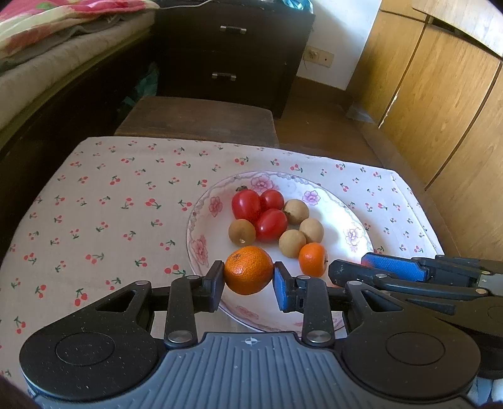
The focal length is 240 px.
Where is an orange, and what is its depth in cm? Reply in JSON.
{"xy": [248, 271], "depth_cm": 13.2}
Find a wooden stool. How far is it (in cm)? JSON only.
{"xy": [201, 119], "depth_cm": 37.8}
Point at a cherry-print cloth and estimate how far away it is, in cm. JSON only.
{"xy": [109, 220], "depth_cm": 21.3}
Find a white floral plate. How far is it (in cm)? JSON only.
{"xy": [333, 201], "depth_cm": 25.8}
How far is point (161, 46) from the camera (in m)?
0.652
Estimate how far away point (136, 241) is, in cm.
20.7
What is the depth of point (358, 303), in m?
0.075
